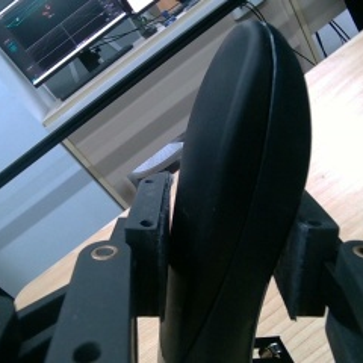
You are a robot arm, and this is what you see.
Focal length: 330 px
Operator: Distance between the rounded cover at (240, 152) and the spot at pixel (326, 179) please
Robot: 12.4 in
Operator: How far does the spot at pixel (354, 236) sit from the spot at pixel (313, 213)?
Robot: 9.1 in
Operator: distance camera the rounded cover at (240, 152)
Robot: 2.8 in
